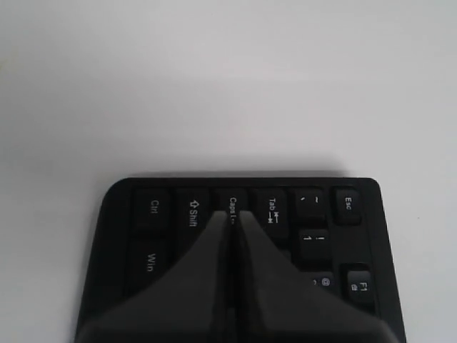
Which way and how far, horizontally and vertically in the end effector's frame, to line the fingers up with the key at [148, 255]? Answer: Left by 3.7 centimetres, down by 2.4 centimetres.
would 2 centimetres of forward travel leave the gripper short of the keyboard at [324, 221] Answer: Yes.
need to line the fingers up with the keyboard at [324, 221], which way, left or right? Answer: Right.
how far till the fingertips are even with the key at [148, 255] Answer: 3.3 centimetres.
